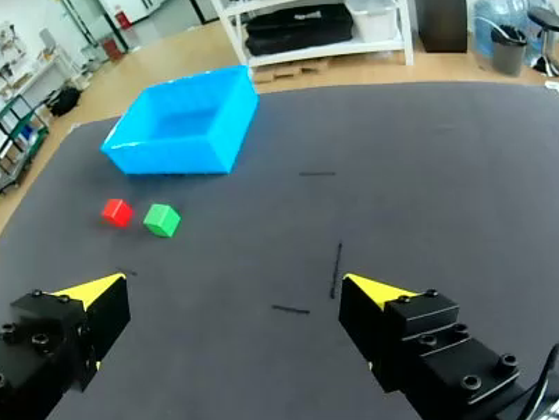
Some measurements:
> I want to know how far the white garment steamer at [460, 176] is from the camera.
There isn't a white garment steamer in this view.
> Guess how far the spot at pixel [331, 9] is from the lens.
About 158.7 centimetres
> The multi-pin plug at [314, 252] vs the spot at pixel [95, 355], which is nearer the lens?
This image doesn't seem to have a multi-pin plug in it.
